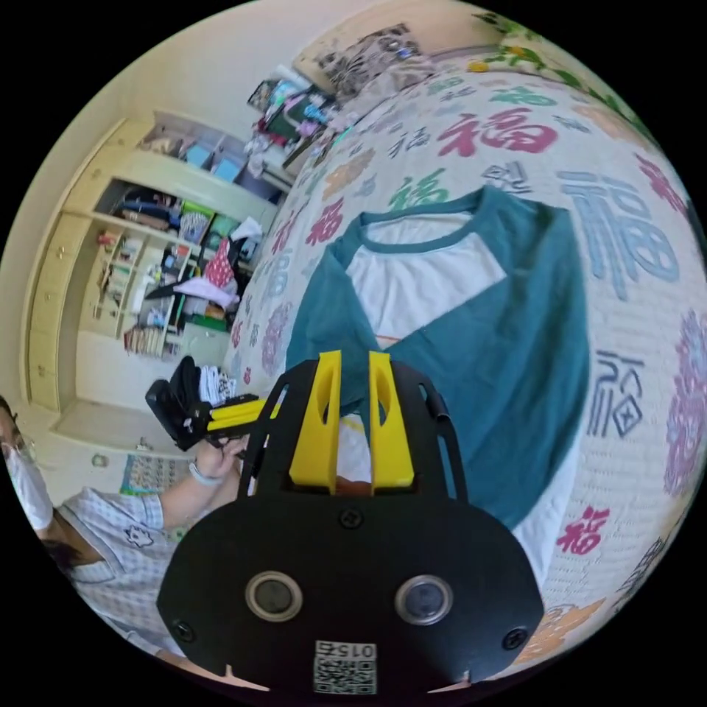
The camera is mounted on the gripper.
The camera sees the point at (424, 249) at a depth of 0.197 m.
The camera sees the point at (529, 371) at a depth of 0.117 m.
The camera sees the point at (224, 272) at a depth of 0.892 m.
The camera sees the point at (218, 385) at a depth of 0.543 m.
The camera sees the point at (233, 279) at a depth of 0.959 m.
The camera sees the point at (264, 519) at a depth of 0.042 m.
